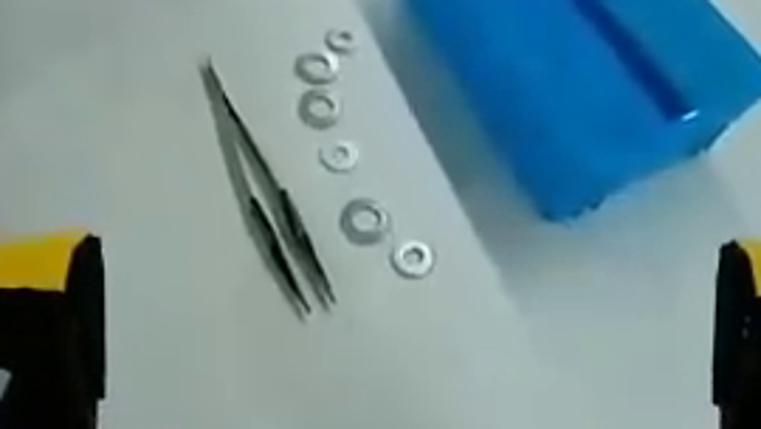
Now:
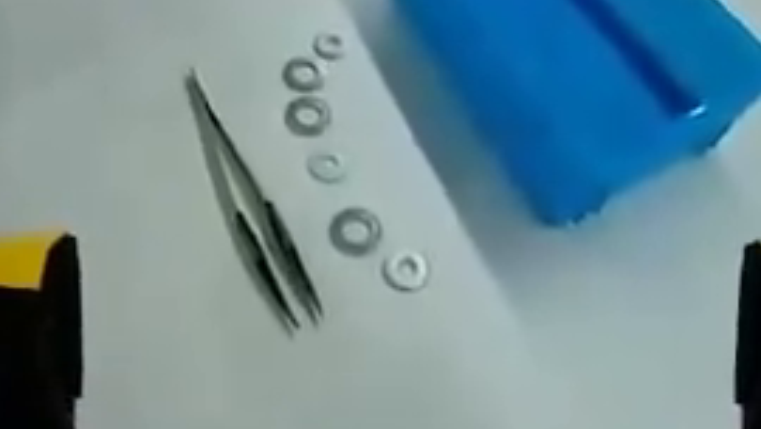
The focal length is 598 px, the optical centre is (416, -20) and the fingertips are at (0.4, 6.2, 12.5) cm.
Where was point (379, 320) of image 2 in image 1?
[386, 307]
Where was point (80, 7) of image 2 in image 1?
out of view
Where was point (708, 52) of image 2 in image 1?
[704, 59]
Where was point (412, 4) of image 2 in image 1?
[423, 2]
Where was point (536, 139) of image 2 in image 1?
[539, 138]
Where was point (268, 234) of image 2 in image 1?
[282, 221]
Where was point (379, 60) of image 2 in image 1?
[389, 56]
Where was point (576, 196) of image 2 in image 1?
[575, 193]
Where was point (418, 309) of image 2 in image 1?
[423, 297]
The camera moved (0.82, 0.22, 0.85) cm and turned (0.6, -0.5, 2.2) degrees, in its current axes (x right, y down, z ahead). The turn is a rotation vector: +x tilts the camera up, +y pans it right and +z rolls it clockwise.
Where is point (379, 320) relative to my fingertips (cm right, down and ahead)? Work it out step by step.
In image 1: (386, 307)
Lens distortion: too large to triangulate
Estimated depth ≈ 17.9 cm
Right of the camera ≈ -1.3 cm
Down from the camera ≈ 11.5 cm
Offset = (right, down, depth) - fingertips = (-1.3, 11.5, 17.9) - (0.4, 6.2, 12.5) = (-1.7, 5.3, 5.4) cm
Between the fingers? no
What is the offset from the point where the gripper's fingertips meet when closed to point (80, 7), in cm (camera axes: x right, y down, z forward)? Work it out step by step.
In image 1: out of view, so can't triangulate
Estimated depth ≈ 26.6 cm
Right of the camera ≈ -16.9 cm
Down from the camera ≈ 1.3 cm
Offset = (right, down, depth) - fingertips = (-16.9, 1.3, 26.6) - (0.4, 6.2, 12.5) = (-17.3, -4.9, 14.1) cm
Between the fingers? no
